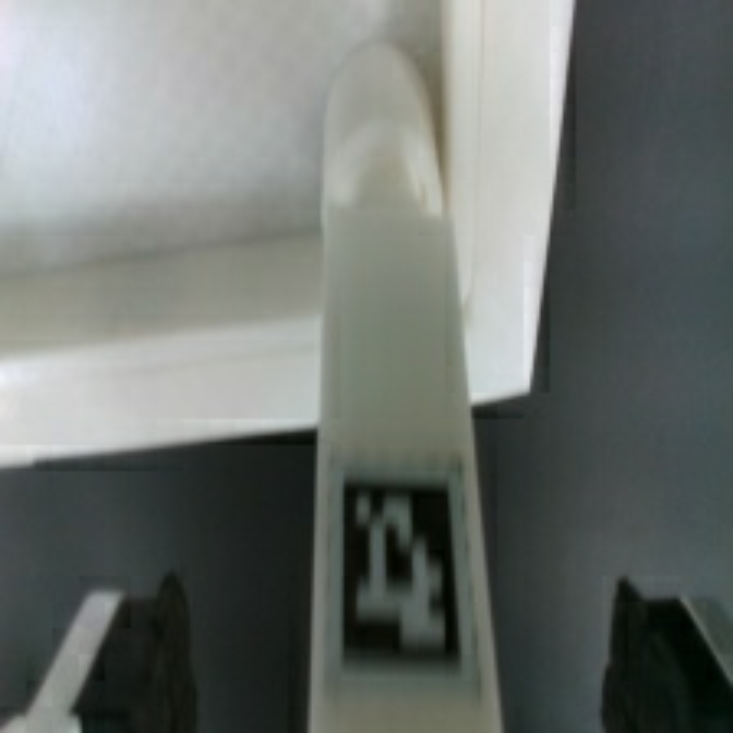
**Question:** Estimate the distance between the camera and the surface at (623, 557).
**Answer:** Roughly 262 mm from the viewpoint.

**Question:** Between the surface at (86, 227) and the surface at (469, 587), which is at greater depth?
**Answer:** The surface at (86, 227) is the more distant one.

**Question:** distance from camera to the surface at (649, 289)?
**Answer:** The surface at (649, 289) sits about 193 mm away.

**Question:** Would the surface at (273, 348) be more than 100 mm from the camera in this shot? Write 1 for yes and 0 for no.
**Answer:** 1

